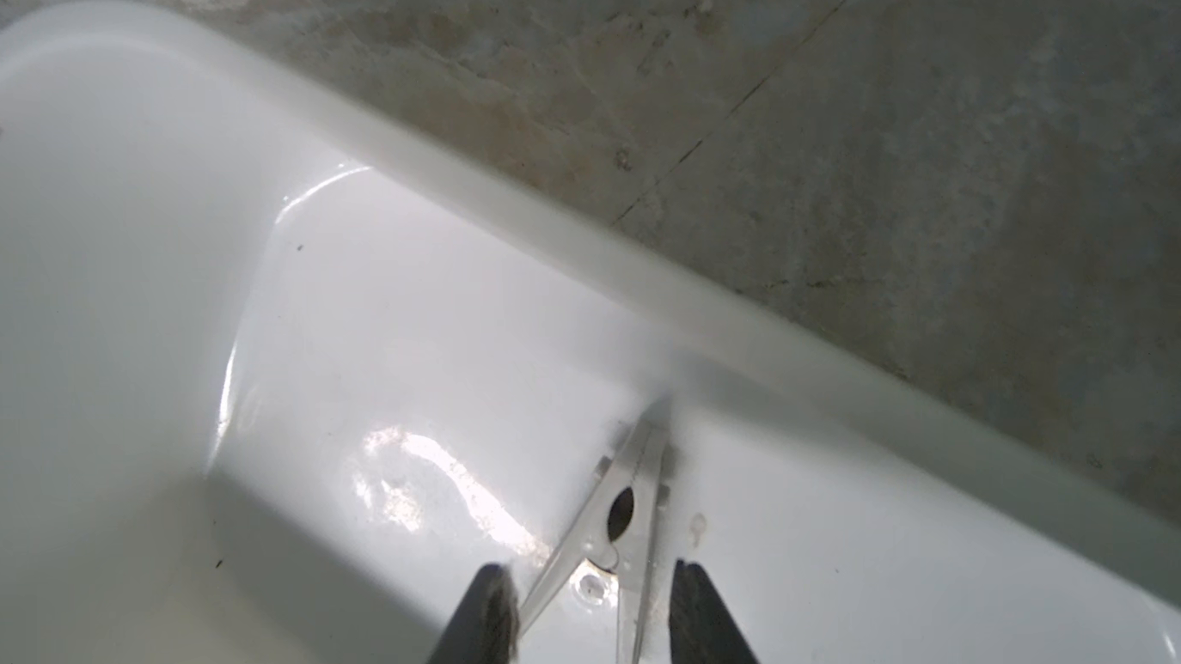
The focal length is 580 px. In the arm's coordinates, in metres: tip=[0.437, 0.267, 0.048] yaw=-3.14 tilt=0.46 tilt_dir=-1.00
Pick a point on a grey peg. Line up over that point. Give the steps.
Grey peg: at (617, 519)
Spot straight below the gripper: (616, 508)
Offset right in the picture ≈ 0.000 m
Offset up in the picture ≈ -0.003 m
Picture right, in the arm's axes = (cos(yaw), sin(yaw)) = (cos(-3.14), sin(-3.14)) = (-1.000, -0.002)
Picture up, in the arm's axes = (-sin(yaw), cos(yaw)) = (0.002, -1.000)
Move = offset right × picture right + offset up × picture up = 0.000 × (-1.000, -0.002) + (-0.003) × (0.002, -1.000) = (0.000, 0.003) m
Target = tip + move = (0.437, 0.267) + (0.000, 0.003) = (0.437, 0.270) m
Distance to move = √(0.000² + 0.003²) = 0.003 m
Lined up before moving (within 0.02 m)? 0.003 < 0.02, so yes
